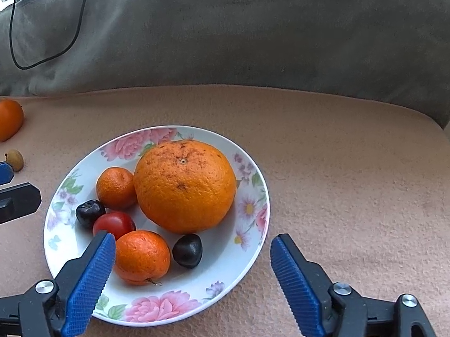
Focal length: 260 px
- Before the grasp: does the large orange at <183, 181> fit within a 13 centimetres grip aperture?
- Yes
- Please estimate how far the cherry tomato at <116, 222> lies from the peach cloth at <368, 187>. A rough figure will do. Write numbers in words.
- Twenty-two centimetres
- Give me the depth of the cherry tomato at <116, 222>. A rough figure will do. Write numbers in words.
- Eighteen centimetres
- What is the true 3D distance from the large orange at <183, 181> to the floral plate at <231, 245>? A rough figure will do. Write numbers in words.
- Five centimetres
